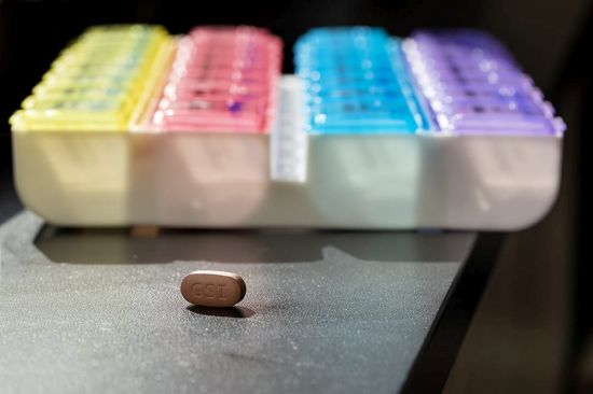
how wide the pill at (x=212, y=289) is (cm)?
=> 0.9 cm
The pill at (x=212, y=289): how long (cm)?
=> 1.7 cm
